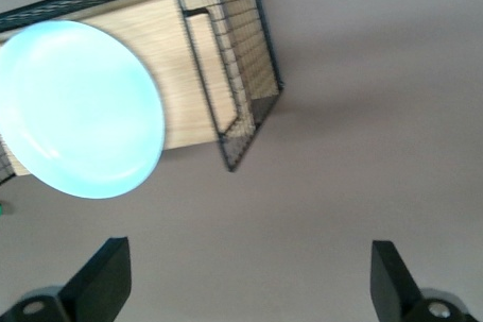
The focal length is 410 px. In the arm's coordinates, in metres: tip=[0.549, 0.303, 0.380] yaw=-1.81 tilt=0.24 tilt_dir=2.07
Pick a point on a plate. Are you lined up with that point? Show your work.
Plate: pixel (78, 109)
Spot straight below the gripper: (324, 67)
Offset right in the image ≈ -0.238 m
Offset up in the image ≈ -0.019 m
Image right, in the arm's axes = (cos(yaw), sin(yaw)) = (cos(-1.81), sin(-1.81)) = (-0.237, -0.972)
Image up, in the arm's axes = (-sin(yaw), cos(yaw)) = (0.972, -0.237)
Move = offset right * image right + offset up * image up = -0.238 * (-0.237, -0.972) + (-0.019) * (0.972, -0.237) = (0.038, 0.236) m
Target = tip + move = (0.549, 0.303) + (0.038, 0.236) = (0.587, 0.539) m
Distance to move = sqrt(0.038^2 + 0.236^2) = 0.239 m
Lined up (within 0.02 m)? 0.239 >= 0.02, so no
